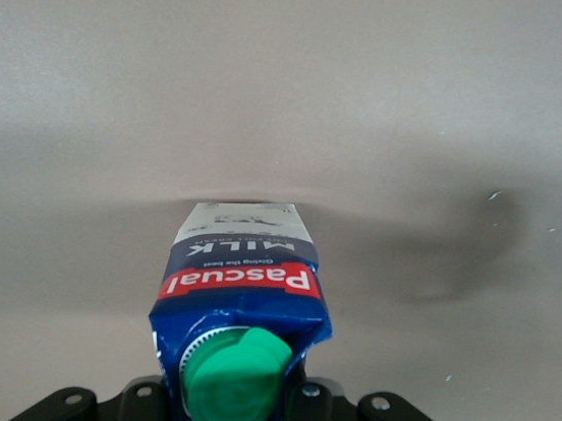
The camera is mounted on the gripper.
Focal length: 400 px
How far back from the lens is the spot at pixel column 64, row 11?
Around 27.4 cm.
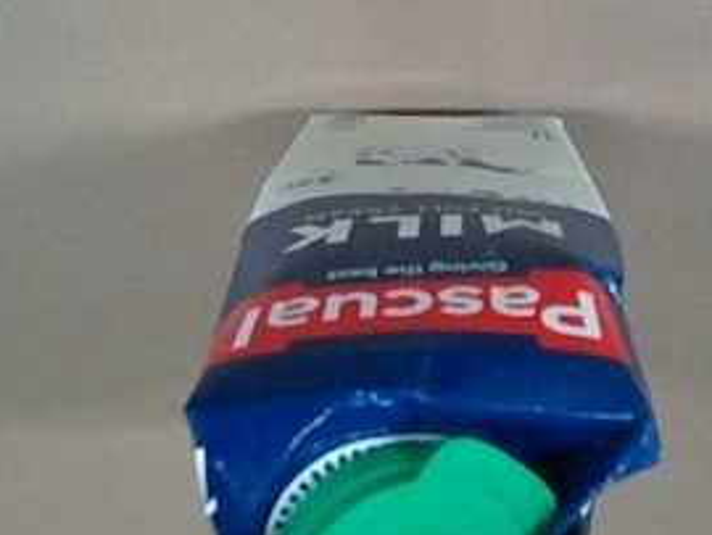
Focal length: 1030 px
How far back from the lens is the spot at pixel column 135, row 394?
Around 34.5 cm.
